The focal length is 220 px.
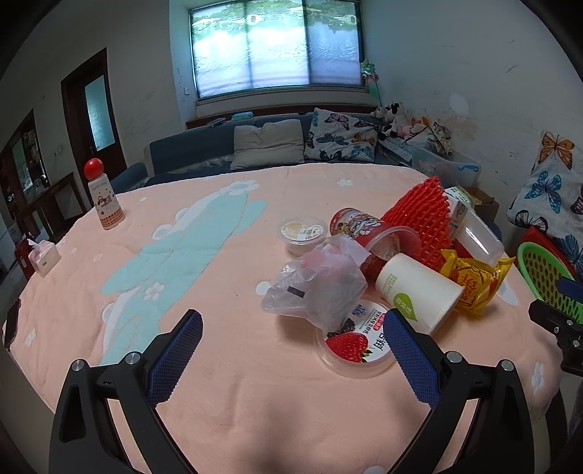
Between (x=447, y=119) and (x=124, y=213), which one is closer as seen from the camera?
(x=124, y=213)

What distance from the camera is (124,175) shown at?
4.782ft

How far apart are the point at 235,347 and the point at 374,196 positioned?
39.8 cm

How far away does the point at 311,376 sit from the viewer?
7.18 inches

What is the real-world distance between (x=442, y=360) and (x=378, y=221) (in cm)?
20.3

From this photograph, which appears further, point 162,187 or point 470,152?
point 470,152

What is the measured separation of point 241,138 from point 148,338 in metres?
1.817

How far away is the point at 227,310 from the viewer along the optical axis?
0.825 ft

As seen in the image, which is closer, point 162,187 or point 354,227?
point 354,227

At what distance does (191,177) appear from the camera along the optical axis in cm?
169.6

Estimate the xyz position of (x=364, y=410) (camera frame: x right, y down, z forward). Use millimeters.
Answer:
(64, 140, 150)

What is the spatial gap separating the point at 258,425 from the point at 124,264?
36.1 cm

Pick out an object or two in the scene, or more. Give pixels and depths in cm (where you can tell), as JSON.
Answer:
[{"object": "blue sofa", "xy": [194, 147], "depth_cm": 174.3}, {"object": "red noodle cup", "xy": [364, 226], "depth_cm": 24.2}, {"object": "red cap", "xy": [94, 169]}, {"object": "crumpled plastic bag", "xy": [316, 288], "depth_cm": 17.7}, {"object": "pink tablecloth", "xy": [218, 383], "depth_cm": 17.9}, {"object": "strawberry tub", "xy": [358, 343], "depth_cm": 18.8}]

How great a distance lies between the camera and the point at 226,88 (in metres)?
2.088

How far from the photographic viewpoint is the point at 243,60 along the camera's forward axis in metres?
1.890

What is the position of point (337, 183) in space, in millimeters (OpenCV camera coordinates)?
(112, -156, 515)

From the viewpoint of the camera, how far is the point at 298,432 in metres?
0.140

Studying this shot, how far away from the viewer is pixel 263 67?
197.3cm
